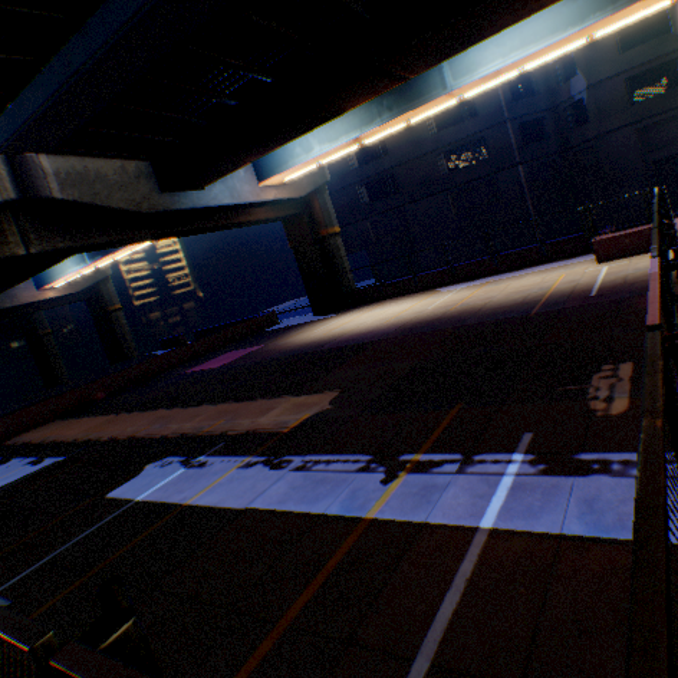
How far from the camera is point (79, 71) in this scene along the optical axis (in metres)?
13.4

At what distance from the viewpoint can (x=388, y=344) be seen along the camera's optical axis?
14.7 metres

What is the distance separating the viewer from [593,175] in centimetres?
2777

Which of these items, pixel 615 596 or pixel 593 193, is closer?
pixel 615 596

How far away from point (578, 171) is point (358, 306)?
18.0 metres

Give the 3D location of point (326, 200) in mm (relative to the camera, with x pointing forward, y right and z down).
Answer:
(27305, -620, -8441)

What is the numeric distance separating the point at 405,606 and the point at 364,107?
18.2 meters

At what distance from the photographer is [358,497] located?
6.29 meters

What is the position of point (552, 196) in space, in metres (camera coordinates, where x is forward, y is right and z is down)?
(30.21, 15.06, -10.08)

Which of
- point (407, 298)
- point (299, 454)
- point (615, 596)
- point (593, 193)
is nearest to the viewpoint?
point (615, 596)

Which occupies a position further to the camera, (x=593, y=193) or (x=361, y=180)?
(x=361, y=180)

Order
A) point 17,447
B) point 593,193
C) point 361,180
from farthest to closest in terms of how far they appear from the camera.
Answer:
point 361,180 → point 593,193 → point 17,447

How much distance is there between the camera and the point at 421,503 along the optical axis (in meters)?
5.64

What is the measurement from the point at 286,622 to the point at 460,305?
1418cm

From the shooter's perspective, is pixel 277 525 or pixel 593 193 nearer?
pixel 277 525

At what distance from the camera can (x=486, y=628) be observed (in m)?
3.71

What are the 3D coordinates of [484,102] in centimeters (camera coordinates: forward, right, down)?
(2923, 1000, -1615)

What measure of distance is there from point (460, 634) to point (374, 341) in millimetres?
12378

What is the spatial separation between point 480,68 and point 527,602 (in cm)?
1658

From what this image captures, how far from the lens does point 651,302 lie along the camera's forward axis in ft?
9.43

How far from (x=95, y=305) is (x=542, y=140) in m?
40.0

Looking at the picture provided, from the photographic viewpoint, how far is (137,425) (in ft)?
49.6

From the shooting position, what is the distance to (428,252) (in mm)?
35260
